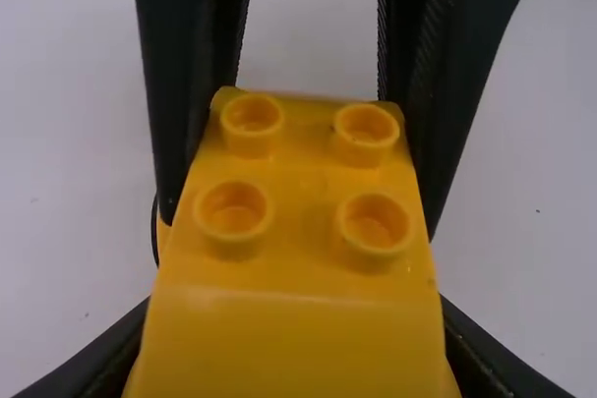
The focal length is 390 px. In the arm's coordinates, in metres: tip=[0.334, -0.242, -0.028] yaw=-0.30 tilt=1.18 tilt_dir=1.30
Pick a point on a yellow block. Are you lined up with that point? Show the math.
Yellow block: at (296, 296)
Going straight down, the gripper lands at: (292, 312)
Offset right in the image ≈ 0.004 m
Offset up in the image ≈ -0.017 m (measured in the arm's xy plane; from this camera angle, the point appears above the landing spot)
Image right, in the arm's axes = (cos(yaw), sin(yaw)) = (cos(-0.30), sin(-0.30)) = (0.955, -0.296)
Image up, in the arm's axes = (-sin(yaw), cos(yaw)) = (0.296, 0.955)
Move = offset right * image right + offset up * image up = 0.004 * (0.955, -0.296) + (-0.017) * (0.296, 0.955) = (-0.001, -0.017) m
Target = tip + move = (0.334, -0.242) + (-0.001, -0.017) = (0.333, -0.259) m
Distance to move = sqrt((-0.001)^2 + (-0.017)^2) = 0.017 m
Lined up (within 0.02 m)? 0.017 < 0.02, so yes
